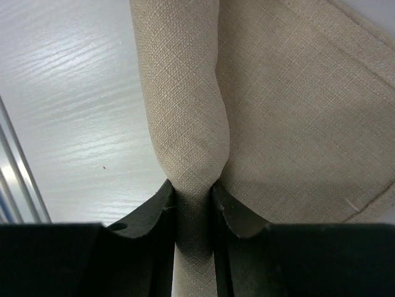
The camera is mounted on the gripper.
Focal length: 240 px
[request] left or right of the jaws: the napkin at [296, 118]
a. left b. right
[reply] b
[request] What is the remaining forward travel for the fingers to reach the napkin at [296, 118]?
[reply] 1.0 centimeters
